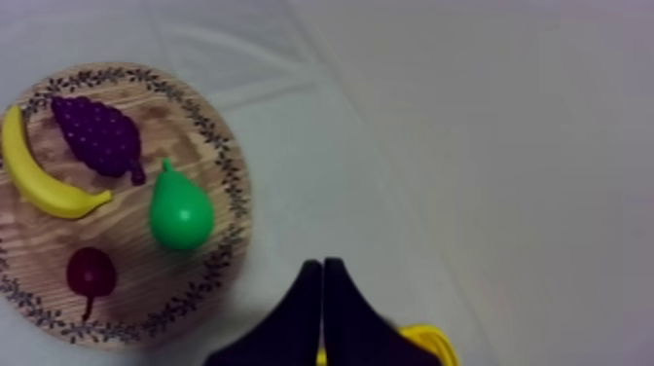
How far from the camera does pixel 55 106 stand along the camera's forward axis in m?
0.289

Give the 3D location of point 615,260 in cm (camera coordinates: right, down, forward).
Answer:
(32.8, 9.0, 35.4)

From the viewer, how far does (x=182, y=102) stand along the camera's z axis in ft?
1.277

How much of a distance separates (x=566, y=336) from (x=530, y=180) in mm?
233

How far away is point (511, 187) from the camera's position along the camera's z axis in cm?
42.7

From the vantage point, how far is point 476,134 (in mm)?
437

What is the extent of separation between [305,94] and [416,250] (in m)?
0.259

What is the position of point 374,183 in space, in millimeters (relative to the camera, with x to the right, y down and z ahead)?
(48, -2, 507)

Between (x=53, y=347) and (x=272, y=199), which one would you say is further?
(x=272, y=199)

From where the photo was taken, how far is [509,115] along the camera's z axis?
0.400 meters

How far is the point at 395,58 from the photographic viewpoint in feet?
1.556

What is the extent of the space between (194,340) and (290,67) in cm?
36.1

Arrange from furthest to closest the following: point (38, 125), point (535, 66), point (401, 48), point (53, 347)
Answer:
point (401, 48) > point (535, 66) > point (38, 125) > point (53, 347)

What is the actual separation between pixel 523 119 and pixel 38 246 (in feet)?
1.717

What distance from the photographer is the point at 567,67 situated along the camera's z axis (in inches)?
13.16

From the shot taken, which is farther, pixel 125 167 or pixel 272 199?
pixel 272 199

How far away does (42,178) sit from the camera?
0.867 feet

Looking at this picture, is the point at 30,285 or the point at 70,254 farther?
the point at 70,254

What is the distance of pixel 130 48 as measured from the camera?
0.381 metres

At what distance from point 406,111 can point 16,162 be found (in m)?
0.458

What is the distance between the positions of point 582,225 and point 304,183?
1.111ft

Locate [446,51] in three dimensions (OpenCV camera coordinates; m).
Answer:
(0.131, -0.161, 0.425)

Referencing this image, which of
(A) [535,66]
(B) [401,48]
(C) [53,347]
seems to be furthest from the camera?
(B) [401,48]
